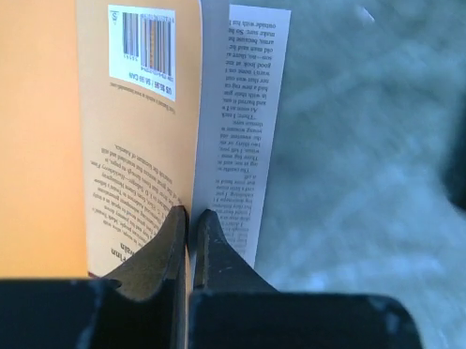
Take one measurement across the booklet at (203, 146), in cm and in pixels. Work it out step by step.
Physical span ≈ 11.2 cm
Edges: (82, 143), (270, 148)
Span in the image = √((270 − 82)² + (148 − 143)²) = 188 px
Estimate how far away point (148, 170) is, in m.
0.16
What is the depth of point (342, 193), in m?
0.24
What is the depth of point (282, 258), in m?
0.26
